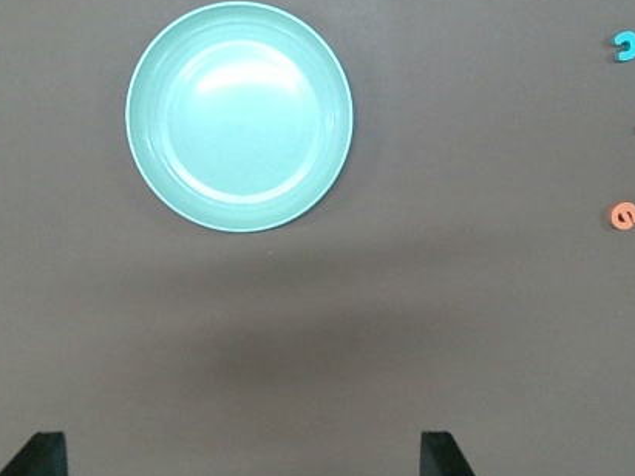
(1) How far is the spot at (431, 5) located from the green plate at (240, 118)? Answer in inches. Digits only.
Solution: 7.7
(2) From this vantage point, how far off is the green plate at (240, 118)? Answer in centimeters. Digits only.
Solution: 52.8
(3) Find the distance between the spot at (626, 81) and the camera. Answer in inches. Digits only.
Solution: 21.3
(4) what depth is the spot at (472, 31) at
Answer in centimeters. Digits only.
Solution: 52.8
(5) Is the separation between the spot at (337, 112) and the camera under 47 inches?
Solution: Yes
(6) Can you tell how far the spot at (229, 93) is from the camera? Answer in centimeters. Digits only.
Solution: 52.4
